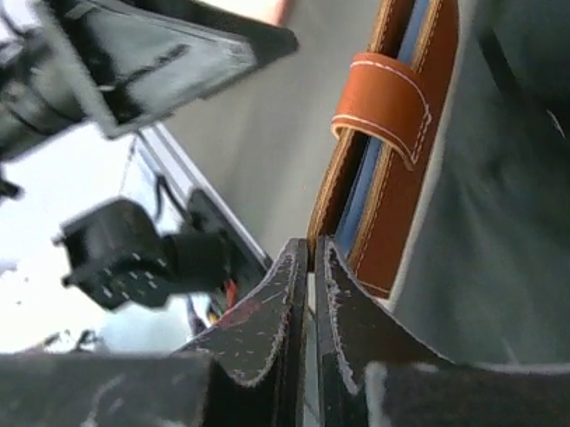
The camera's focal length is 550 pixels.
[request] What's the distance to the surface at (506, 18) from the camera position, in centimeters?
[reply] 25.1 cm.
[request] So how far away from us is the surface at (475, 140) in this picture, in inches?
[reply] 10.8 in.
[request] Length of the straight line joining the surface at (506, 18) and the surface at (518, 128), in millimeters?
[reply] 53 mm.
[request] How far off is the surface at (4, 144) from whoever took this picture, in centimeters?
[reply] 35.1 cm.
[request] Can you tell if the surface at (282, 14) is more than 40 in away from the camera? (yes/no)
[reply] No.
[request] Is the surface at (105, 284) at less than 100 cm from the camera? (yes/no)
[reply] Yes.
